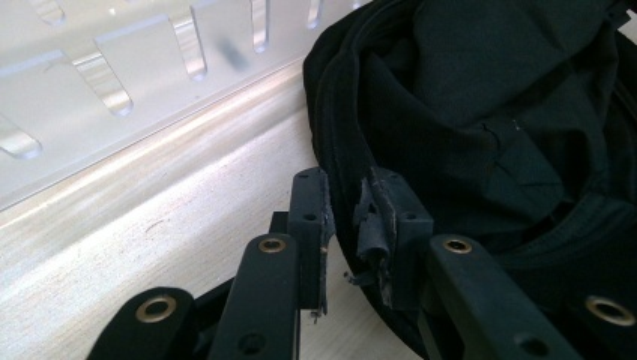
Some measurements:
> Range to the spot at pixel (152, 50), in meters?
0.133 meters.
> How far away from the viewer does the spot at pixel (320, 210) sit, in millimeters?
84 millimeters.
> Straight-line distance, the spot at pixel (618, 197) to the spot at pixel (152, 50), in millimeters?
250 millimeters.
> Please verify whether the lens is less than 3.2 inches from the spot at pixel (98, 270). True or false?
False.
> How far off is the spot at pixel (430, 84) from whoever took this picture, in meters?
0.180 meters.
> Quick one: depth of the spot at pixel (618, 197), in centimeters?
18.1 centimeters.
